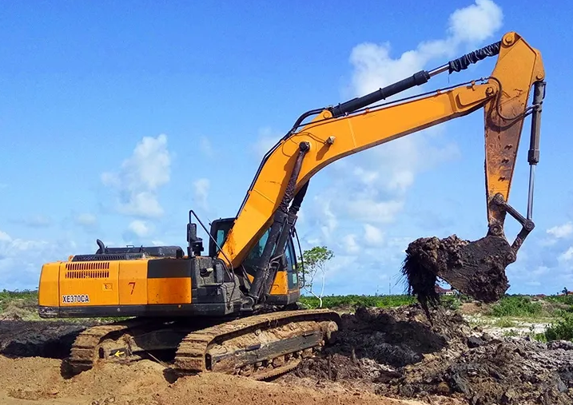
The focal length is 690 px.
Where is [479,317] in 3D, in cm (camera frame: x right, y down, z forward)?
(652, 388, 2312)

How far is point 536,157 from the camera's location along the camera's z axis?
10.6m

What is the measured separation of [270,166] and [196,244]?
1.94m

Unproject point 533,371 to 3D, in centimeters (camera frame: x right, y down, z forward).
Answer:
(382, 262, 1061)

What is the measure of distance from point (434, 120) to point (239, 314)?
472 cm

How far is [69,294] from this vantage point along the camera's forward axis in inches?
460

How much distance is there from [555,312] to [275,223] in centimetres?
1828

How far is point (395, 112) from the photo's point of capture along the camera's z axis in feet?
37.5

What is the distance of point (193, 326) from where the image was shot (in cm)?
1206

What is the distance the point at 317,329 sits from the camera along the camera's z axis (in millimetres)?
13547

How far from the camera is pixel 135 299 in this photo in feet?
37.7

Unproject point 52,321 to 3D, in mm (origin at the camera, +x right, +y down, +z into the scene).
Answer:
(-7807, 3970, 22875)

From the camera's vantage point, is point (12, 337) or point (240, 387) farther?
point (12, 337)

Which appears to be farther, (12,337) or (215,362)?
(12,337)

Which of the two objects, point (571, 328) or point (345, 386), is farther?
point (571, 328)

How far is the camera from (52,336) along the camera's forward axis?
52.1ft

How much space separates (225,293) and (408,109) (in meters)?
4.28

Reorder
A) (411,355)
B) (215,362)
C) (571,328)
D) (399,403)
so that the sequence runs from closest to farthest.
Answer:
1. (399,403)
2. (215,362)
3. (411,355)
4. (571,328)

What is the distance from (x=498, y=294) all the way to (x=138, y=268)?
5792 mm

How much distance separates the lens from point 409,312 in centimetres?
1575

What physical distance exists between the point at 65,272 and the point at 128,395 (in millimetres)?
2981

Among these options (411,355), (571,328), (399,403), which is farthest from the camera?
(571,328)

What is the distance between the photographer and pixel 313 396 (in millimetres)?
8672
